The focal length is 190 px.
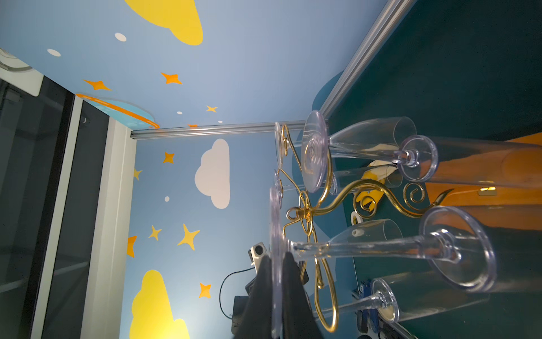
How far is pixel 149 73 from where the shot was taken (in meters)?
0.558

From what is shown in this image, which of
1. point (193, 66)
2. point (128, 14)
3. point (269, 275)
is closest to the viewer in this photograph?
point (269, 275)

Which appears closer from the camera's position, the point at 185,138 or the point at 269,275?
the point at 269,275

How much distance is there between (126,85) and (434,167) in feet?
2.531

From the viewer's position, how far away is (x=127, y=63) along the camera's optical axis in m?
0.517

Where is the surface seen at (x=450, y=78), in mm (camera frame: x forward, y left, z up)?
(363, -342, 141)

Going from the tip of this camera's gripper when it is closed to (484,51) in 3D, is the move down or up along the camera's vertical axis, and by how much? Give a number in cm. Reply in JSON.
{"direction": "up", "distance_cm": 21.2}

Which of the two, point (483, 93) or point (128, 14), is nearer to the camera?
point (483, 93)

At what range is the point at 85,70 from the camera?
525mm

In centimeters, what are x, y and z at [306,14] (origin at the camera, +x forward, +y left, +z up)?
(43.7, -8.0, 30.9)

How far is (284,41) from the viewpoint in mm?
506

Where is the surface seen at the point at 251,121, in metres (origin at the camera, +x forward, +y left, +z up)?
(0.917, 0.095, 0.165)

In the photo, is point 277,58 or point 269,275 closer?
point 269,275

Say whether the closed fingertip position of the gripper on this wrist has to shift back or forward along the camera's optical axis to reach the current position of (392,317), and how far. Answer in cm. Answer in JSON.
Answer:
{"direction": "forward", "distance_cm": 13.6}

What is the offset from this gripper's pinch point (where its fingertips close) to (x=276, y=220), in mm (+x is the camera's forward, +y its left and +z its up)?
(14, -2, 18)

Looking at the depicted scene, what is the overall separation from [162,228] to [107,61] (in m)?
0.617

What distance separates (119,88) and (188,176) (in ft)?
1.346

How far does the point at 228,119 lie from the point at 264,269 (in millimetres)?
848

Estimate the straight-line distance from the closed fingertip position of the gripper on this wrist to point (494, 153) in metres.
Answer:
0.251

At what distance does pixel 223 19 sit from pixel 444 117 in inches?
19.92

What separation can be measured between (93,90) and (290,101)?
26.34 inches

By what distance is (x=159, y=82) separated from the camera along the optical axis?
60.0 cm

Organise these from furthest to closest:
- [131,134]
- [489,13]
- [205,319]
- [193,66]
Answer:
[131,134] > [205,319] > [193,66] > [489,13]

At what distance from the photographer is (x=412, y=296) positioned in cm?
23.6

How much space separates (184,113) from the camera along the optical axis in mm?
788

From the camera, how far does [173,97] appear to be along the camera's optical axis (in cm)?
67.8

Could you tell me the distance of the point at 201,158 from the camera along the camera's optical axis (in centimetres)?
91.0
